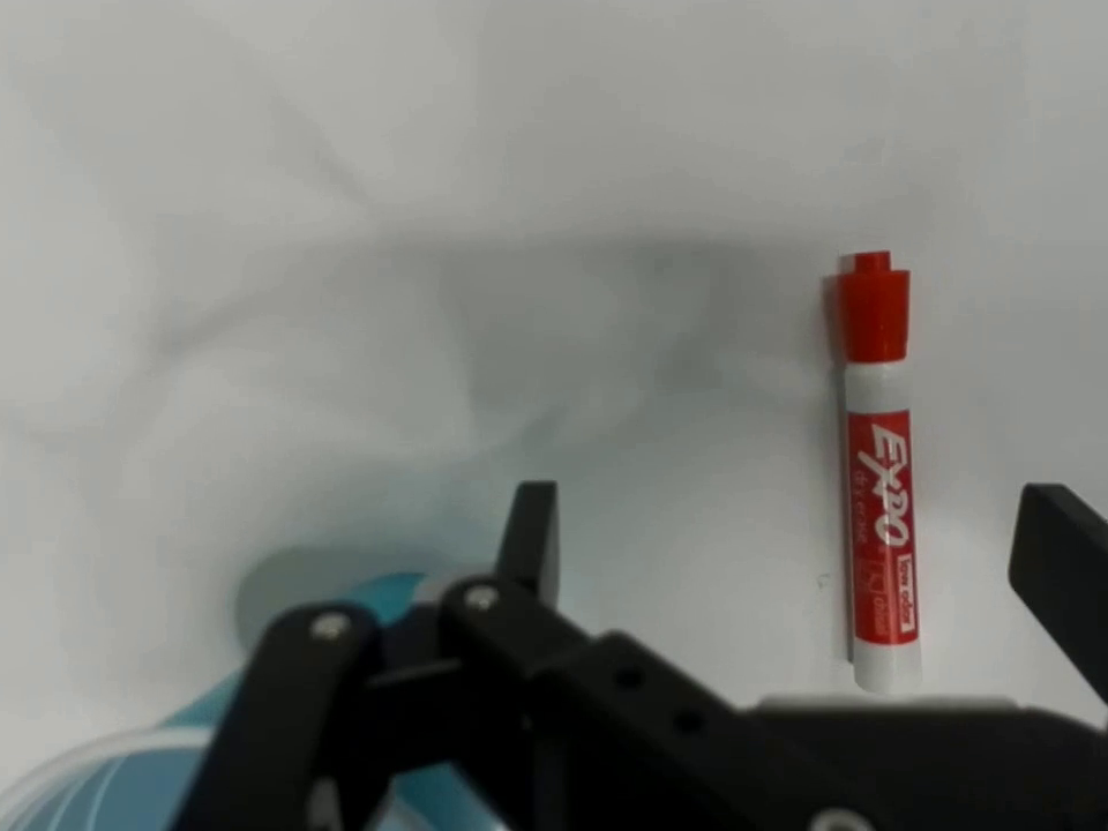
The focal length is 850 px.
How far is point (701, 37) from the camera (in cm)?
22.2
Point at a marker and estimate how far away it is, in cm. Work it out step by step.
Location: (871, 284)
Endpoints: (845, 473), (910, 471)
Span in the image = sqrt((910 - 845)^2 + (473 - 471)^2) = 65 px
Physical span ≈ 1.7 cm
Depth = focal length * physical span / span in the image = 850 * 1.7 / 65 = 22.2 cm
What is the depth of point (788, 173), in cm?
22.6
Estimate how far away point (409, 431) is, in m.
0.243
